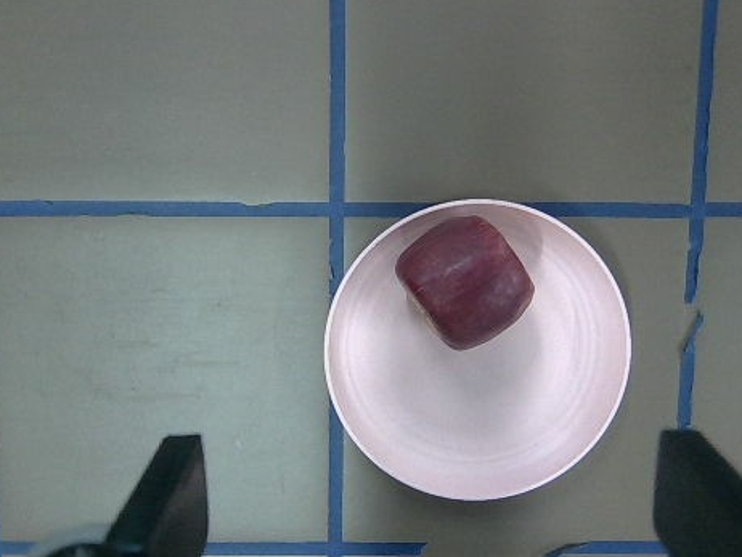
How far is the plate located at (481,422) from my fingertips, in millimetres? 363
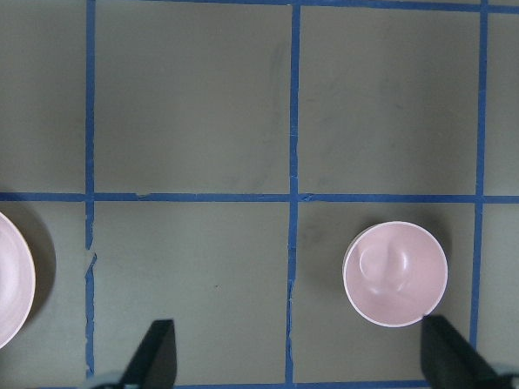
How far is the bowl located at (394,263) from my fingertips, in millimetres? 374
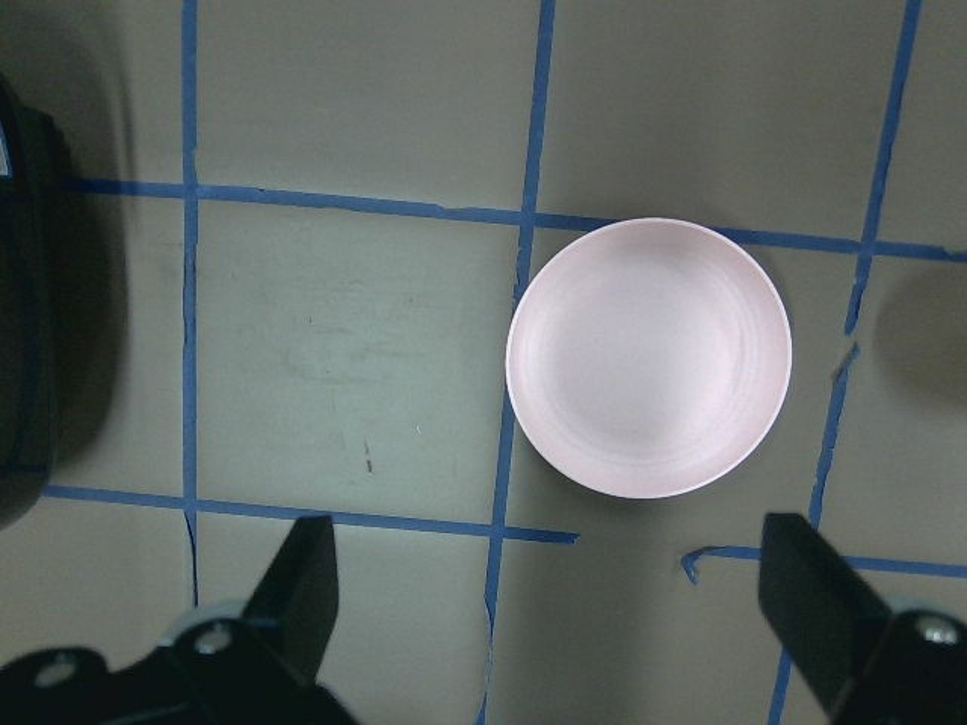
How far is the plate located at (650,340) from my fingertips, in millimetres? 366
